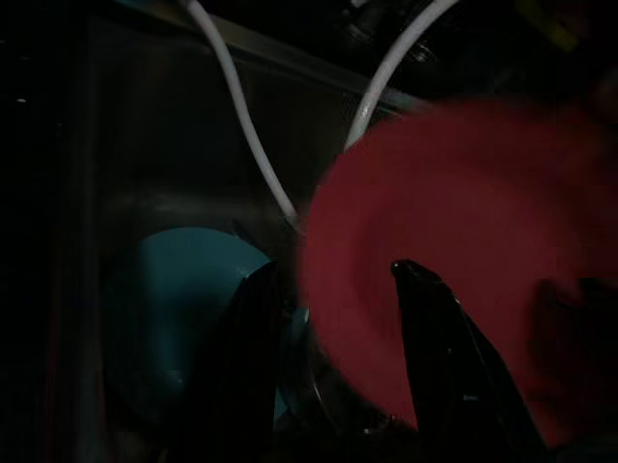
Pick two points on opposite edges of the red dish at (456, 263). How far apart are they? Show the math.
Physical size ≈ 15.9 cm
Endpoints: (305, 241), (576, 282)
Size in pixels = √((576 - 305)² + (282 - 241)²) = 274 px
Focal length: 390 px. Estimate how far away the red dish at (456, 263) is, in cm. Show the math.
Depth = focal length × physical size / size in pixels = 390 × 15.9 / 274 = 22.6 cm
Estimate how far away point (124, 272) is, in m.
0.35
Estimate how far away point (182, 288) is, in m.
0.38
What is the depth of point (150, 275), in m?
0.37
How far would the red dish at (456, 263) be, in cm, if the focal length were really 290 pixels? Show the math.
Depth = focal length × physical size / size in pixels = 290 × 15.9 / 274 = 16.8 cm
